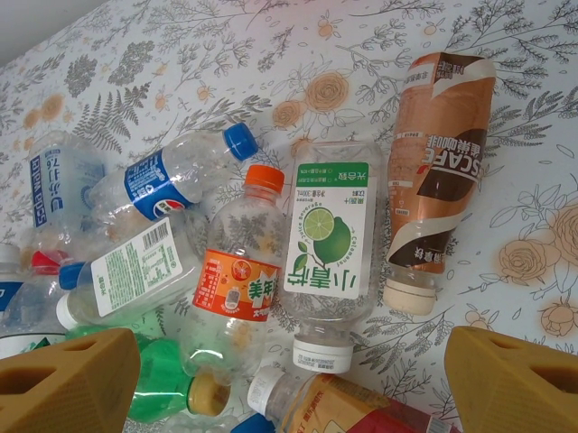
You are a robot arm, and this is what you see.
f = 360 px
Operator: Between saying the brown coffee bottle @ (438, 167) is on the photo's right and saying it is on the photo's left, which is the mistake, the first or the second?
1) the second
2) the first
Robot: 1
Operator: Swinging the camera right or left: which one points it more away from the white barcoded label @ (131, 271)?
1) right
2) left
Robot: 1
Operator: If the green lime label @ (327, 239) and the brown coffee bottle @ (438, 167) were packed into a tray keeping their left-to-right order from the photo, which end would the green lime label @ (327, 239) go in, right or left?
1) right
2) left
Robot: 2
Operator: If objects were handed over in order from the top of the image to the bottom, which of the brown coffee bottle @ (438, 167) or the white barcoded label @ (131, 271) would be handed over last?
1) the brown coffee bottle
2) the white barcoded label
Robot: 2
